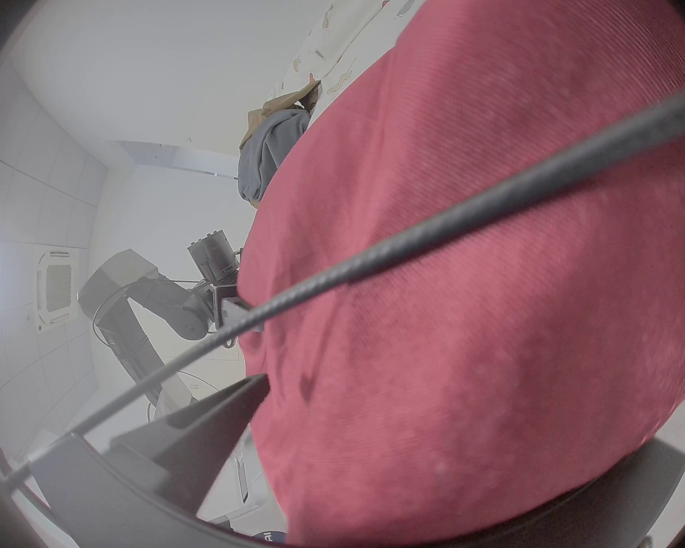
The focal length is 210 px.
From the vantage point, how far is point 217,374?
2.211 metres

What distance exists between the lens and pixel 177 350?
207.7 cm

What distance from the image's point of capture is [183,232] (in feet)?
7.871

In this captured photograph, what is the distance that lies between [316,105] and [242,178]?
0.281m

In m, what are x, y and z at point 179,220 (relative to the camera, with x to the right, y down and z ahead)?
(-2.267, -0.728, 2.409)

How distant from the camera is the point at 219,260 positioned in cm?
25.5

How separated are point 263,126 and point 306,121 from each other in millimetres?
106

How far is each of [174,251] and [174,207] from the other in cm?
70.2

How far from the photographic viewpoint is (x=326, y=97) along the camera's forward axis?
34.1 centimetres

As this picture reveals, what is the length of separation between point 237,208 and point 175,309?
3.233m

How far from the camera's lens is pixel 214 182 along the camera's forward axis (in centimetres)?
294.4

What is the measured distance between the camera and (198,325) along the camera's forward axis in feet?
0.868

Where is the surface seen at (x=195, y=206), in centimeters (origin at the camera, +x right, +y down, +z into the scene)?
(-218.6, -99.3, 262.9)

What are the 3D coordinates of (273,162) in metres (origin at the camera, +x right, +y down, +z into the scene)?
(-0.166, -0.264, 0.446)

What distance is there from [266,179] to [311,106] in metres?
0.254

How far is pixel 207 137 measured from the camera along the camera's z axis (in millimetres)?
1480

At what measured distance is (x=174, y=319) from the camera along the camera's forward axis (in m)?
0.253
